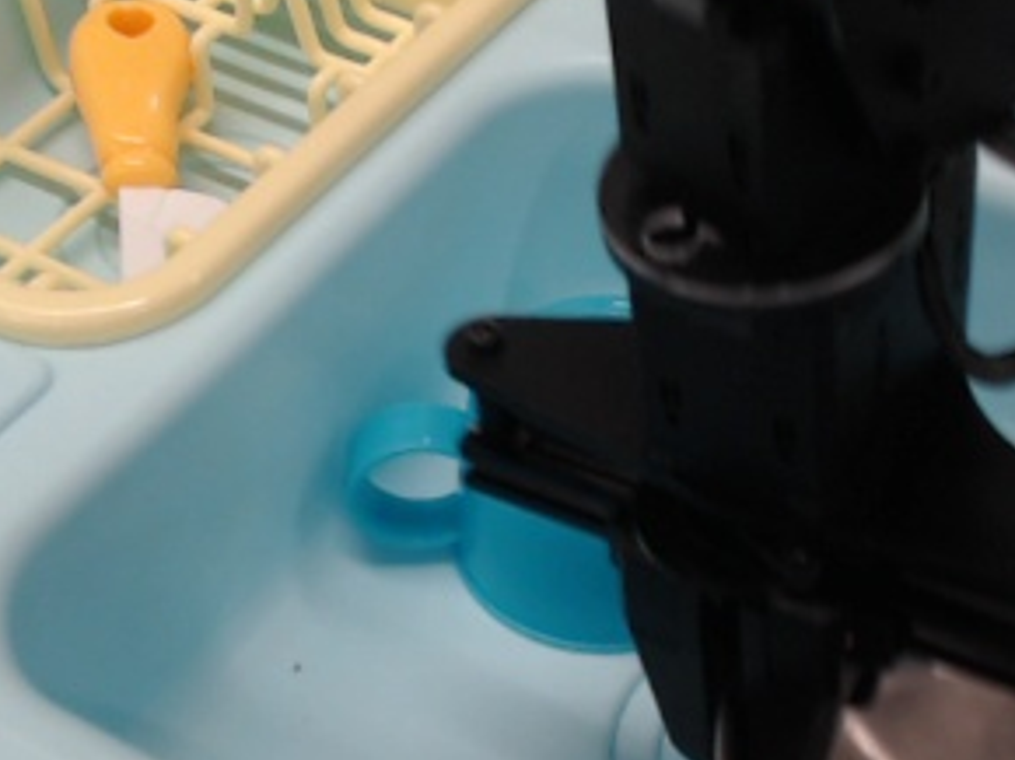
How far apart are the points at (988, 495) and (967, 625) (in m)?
0.02
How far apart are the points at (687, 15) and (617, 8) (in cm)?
1.2
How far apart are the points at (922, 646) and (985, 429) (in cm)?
3.2
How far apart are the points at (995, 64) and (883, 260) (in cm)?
2.6
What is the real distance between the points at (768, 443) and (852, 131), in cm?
4.9
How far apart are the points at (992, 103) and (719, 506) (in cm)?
6.8
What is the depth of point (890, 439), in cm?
28.8
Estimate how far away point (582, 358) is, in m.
0.30
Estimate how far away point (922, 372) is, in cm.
29.2
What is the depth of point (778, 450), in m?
0.27
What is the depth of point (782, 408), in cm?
26.7
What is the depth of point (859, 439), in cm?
27.6
